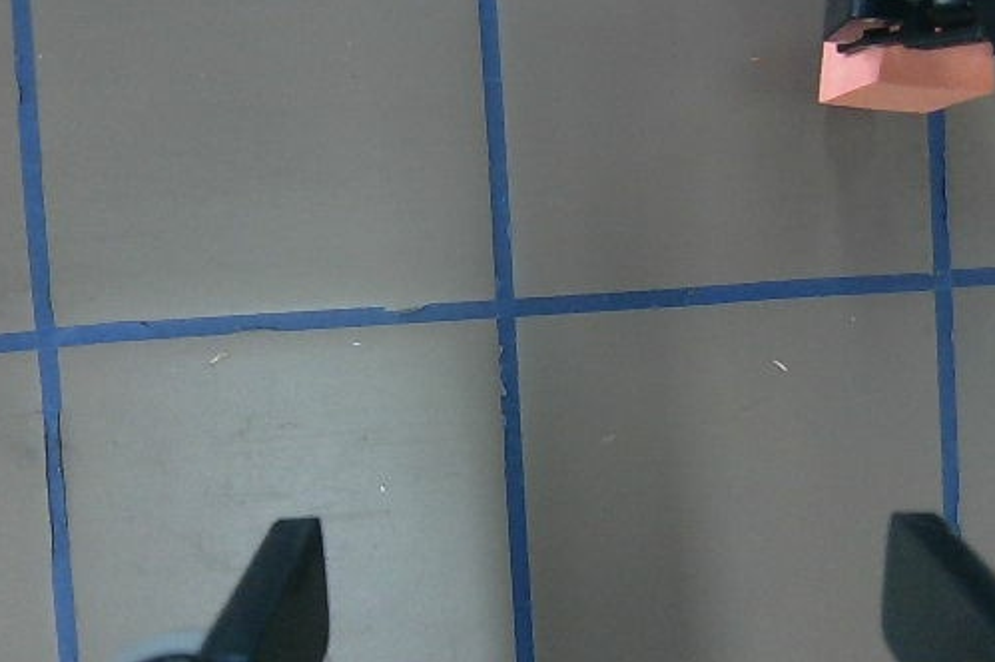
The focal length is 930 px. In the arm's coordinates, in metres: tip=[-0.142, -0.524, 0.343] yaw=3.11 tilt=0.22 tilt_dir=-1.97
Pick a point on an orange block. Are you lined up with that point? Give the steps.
Orange block: at (876, 78)
Where the gripper would land: (523, 383)
Error right in the image ≈ 0.162 m
Error up in the image ≈ 0.142 m
Image right, in the arm's axes = (cos(yaw), sin(yaw)) = (cos(3.11), sin(3.11)) = (-1.000, 0.032)
Image up, in the arm's axes = (-sin(yaw), cos(yaw)) = (-0.032, -1.000)
Move = error right × image right + error up × image up = 0.162 × (-1.000, 0.032) + 0.142 × (-0.032, -1.000) = (-0.167, -0.137) m
Target = tip + move = (-0.142, -0.524) + (-0.167, -0.137) = (-0.309, -0.661) m
Distance to move = √((-0.167)² + (-0.137)²) = 0.216 m
Lined up (within 0.02 m)? 0.216 ≥ 0.02, so no
